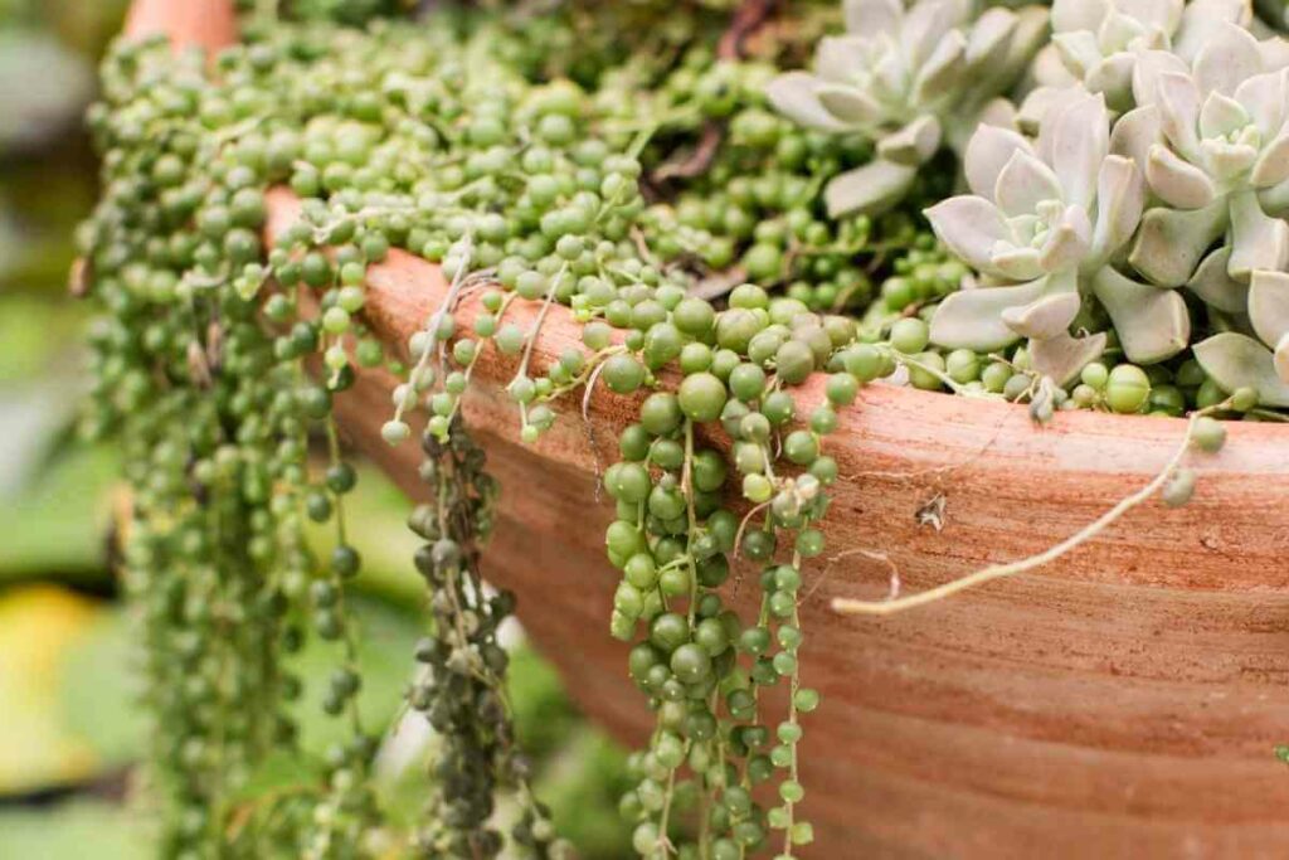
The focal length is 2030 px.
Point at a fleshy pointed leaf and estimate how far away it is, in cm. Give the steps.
Position in the image: (981, 316)
Edges: (930, 338), (1047, 287)
Span in the image = sqrt((1047 - 930)**2 + (338 - 287)**2) = 128 px
Real span ~ 2.6 cm
Distance = focal length * real span / span in the image = 2030 * 2.6 / 128 = 41.2 cm
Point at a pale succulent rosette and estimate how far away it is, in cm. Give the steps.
Position in the image: (1049, 243)
Edges: (1051, 106), (1059, 382)
Span in the image = sqrt((1059 - 1051)**2 + (382 - 106)**2) = 276 px
Real span ~ 5.6 cm
Distance = focal length * real span / span in the image = 2030 * 5.6 / 276 = 41.2 cm
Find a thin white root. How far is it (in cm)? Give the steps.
Position in the image: (1024, 562)
Edges: (841, 613), (1188, 446)
Span in the image = sqrt((1188 - 841)**2 + (613 - 446)**2) = 385 px
Real span ~ 7.1 cm
Distance = focal length * real span / span in the image = 2030 * 7.1 / 385 = 37.4 cm
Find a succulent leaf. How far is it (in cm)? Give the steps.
Position in the image: (1143, 316)
Edges: (1097, 273), (1181, 350)
Span in the image = sqrt((1181 - 1097)**2 + (350 - 273)**2) = 114 px
Real span ~ 2.3 cm
Distance = focal length * real span / span in the image = 2030 * 2.3 / 114 = 41.0 cm
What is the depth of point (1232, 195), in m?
0.409
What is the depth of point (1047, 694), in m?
0.437
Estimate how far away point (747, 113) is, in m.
0.543
